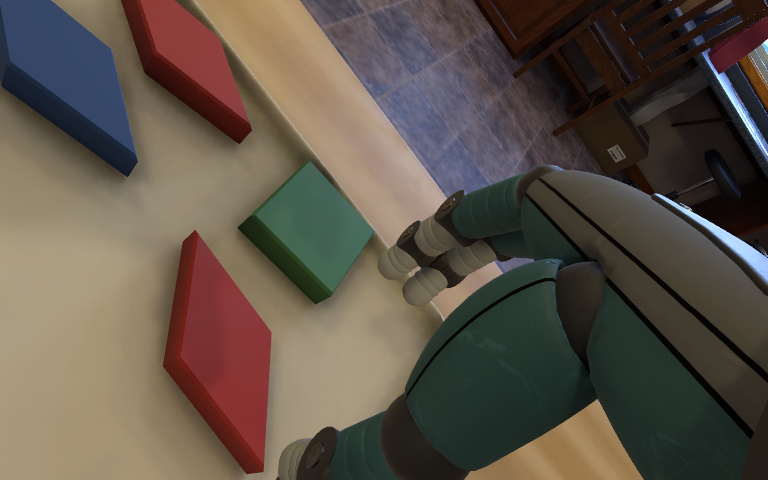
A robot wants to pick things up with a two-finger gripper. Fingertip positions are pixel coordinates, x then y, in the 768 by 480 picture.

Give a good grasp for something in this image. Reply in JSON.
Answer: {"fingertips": [[133, 345], [278, 359]]}

